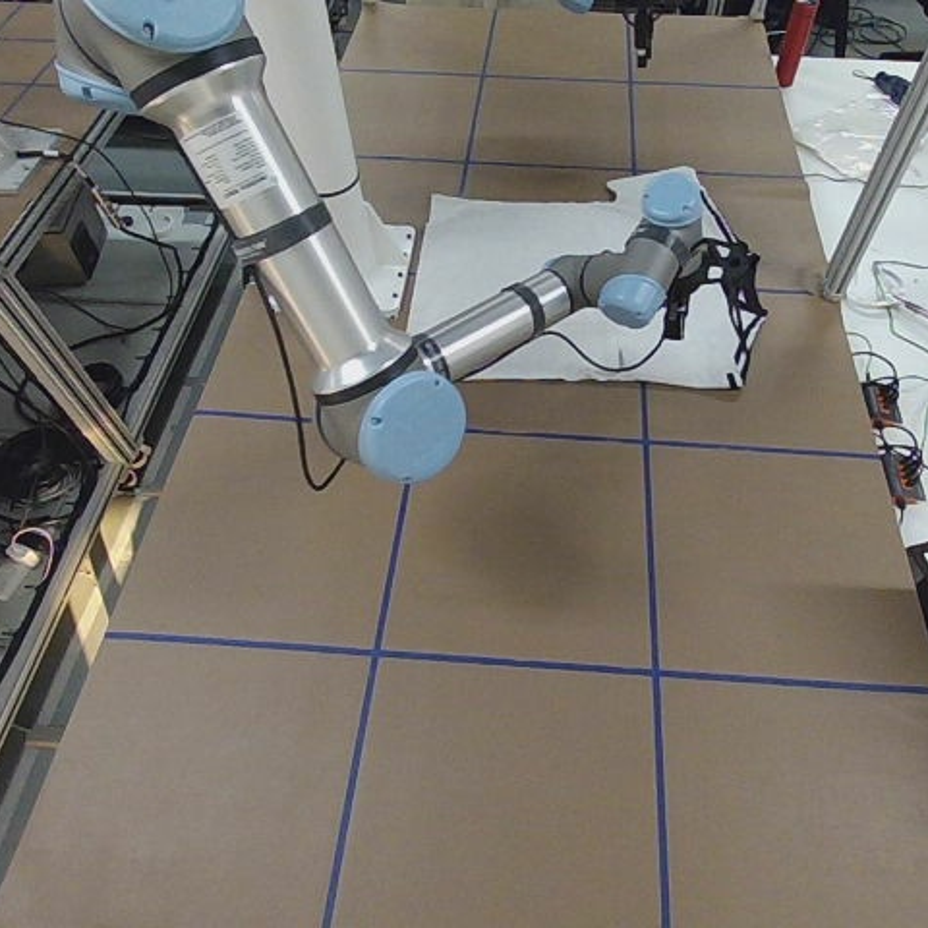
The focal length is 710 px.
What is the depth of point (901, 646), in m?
1.028
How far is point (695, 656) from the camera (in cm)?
102.1
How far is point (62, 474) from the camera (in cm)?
201.5
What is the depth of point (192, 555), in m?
1.110
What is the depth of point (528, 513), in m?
1.153
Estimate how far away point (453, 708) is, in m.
0.976
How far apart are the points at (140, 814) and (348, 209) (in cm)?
101.4
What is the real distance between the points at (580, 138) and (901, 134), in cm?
81.2
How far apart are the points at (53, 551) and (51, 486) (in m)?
0.215
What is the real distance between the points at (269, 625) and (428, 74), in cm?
157.5
